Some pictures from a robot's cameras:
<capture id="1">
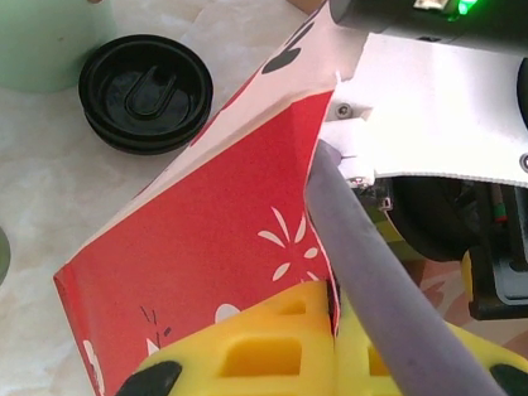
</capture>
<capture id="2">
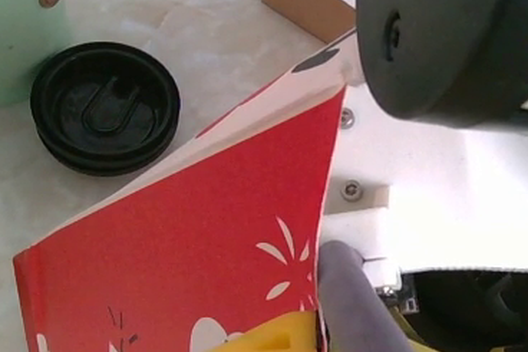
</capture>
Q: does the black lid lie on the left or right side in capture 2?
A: Left.
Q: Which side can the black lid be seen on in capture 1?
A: Left.
